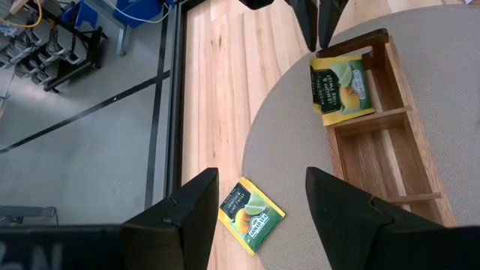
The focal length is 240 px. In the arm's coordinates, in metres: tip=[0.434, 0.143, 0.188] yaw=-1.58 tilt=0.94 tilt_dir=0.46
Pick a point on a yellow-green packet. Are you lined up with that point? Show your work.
Yellow-green packet: at (250, 214)
Where the gripper would land, going straight down: (347, 223)
Gap right in the image ≈ -0.109 m
Gap up in the image ≈ 0.016 m
Image right, in the arm's axes = (cos(yaw), sin(yaw)) = (cos(-1.58), sin(-1.58)) = (-0.009, -1.000)
Image up, in the arm's axes = (-sin(yaw), cos(yaw)) = (1.000, -0.009)
Move = gap right × image right + gap up × image up = -0.109 × (-0.009, -1.000) + 0.016 × (1.000, -0.009) = (0.017, 0.109) m
New position = tip + move = (0.434, 0.143) + (0.017, 0.109) = (0.451, 0.252) m
Length of the move = √(0.017² + 0.109²) = 0.110 m
Lined up (within 0.02 m)? 0.110 ≥ 0.02, so no
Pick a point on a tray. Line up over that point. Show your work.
Tray: at (382, 160)
Where the gripper would land, going straight down: (347, 223)
Gap right in the image ≈ 0.047 m
Gap up in the image ≈ 0.058 m
Image right, in the arm's axes = (cos(yaw), sin(yaw)) = (cos(-1.58), sin(-1.58)) = (-0.009, -1.000)
Image up, in the arm's axes = (-sin(yaw), cos(yaw)) = (1.000, -0.009)
Move = gap right × image right + gap up × image up = 0.047 × (-0.009, -1.000) + 0.058 × (1.000, -0.009) = (0.058, -0.048) m
New position = tip + move = (0.434, 0.143) + (0.058, -0.048) = (0.492, 0.095) m
Length of the move = √(0.058² + (-0.048)²) = 0.075 m
Lined up before the move (within 0.02 m)? 0.075 ≥ 0.02, so no
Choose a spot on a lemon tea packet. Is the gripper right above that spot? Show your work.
Lemon tea packet: at (340, 93)
Where the gripper would land, going straight down: (347, 223)
Gap right in the image ≈ 0.027 m (measured in the arm's xy plane; from this camera angle, the point appears left of the landing spot)
Gap up in the image ≈ 0.116 m
Image right, in the arm's axes = (cos(yaw), sin(yaw)) = (cos(-1.58), sin(-1.58)) = (-0.009, -1.000)
Image up, in the arm's axes = (-sin(yaw), cos(yaw)) = (1.000, -0.009)
Move = gap right × image right + gap up × image up = 0.027 × (-0.009, -1.000) + 0.116 × (1.000, -0.009) = (0.116, -0.028) m
New position = tip + move = (0.434, 0.143) + (0.116, -0.028) = (0.550, 0.115) m
Length of the move = √(0.116² + (-0.028)²) = 0.119 m
Lined up (within 0.02 m)? 0.119 ≥ 0.02, so no
